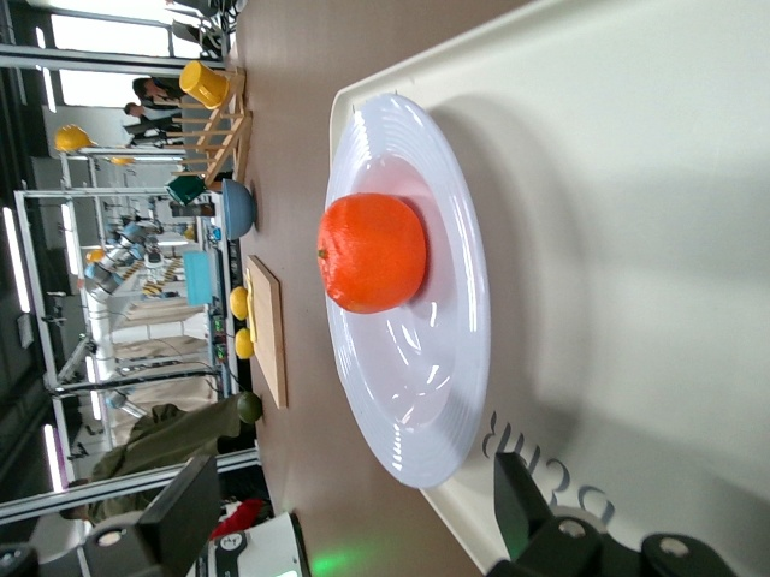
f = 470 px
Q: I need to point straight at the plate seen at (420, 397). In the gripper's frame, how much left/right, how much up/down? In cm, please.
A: right by 3.3; down by 2.5
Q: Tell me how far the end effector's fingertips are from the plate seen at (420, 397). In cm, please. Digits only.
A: 13.9
